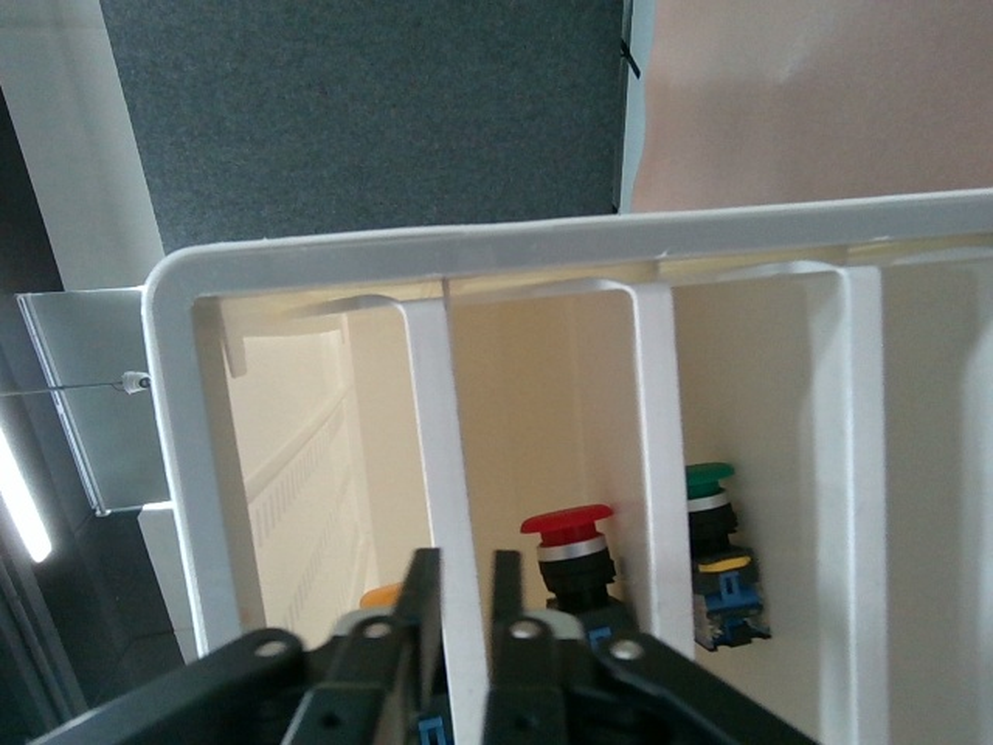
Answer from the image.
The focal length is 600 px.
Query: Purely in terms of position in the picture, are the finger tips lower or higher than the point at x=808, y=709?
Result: Higher.
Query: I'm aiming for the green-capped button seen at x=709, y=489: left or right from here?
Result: Right.
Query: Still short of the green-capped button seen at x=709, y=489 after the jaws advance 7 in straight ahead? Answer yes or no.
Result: No.
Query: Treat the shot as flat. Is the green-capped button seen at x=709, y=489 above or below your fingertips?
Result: Above.
